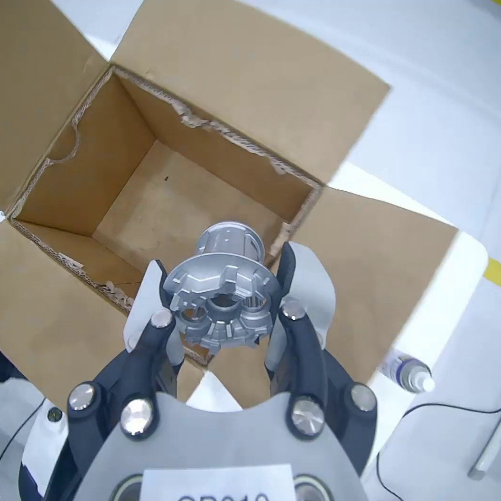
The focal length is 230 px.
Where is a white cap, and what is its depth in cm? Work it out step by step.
Pixel: (423, 382)
Edge pixels: (413, 371), (432, 390)
Span in pixels = √((432 - 413)² + (390 - 371)²) = 27 px
True span ≈ 3.1 cm
Depth = focal length × true span / span in pixels = 230 × 3.1 / 27 = 26.4 cm
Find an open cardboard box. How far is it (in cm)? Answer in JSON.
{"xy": [78, 156], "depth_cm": 31.4}
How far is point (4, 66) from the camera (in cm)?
20.9
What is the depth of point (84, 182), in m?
0.346
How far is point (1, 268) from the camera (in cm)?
25.5
